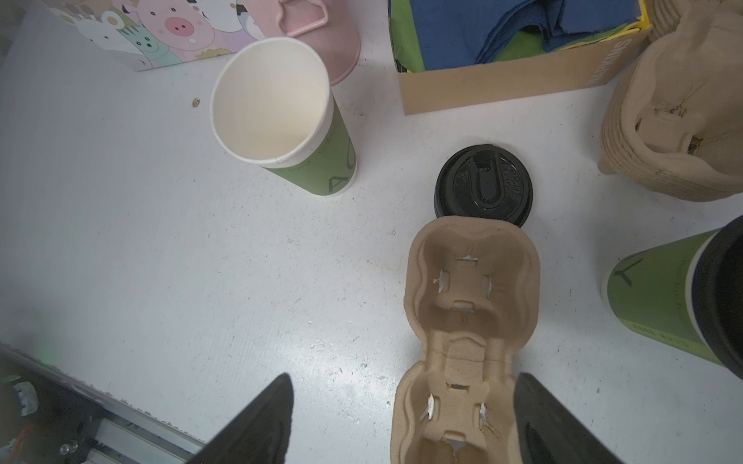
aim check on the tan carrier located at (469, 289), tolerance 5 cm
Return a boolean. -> False
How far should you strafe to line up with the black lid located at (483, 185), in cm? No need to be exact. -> From here, 8 cm right.
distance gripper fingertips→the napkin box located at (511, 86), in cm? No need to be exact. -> Distance is 27 cm.
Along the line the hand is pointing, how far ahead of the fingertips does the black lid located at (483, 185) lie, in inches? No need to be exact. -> Roughly 6 in.
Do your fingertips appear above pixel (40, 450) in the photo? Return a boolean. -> True.
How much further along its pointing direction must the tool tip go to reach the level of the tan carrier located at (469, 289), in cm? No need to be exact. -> 14 cm forward.
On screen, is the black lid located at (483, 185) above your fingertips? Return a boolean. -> True.
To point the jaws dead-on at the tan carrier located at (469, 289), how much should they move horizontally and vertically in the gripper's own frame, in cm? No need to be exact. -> It's 8 cm right and 6 cm down in the gripper's frame.
